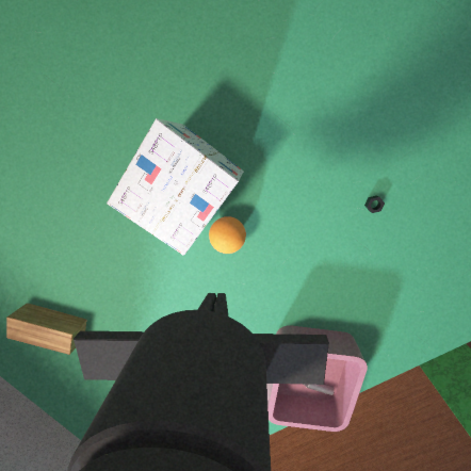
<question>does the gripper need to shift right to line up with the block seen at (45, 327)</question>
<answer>No</answer>
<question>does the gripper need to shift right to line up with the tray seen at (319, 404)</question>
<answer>Yes</answer>
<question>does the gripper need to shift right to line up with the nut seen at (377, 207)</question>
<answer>Yes</answer>
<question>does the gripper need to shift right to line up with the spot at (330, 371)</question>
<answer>Yes</answer>
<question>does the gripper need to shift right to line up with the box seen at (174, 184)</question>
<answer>No</answer>
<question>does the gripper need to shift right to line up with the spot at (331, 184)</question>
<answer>Yes</answer>
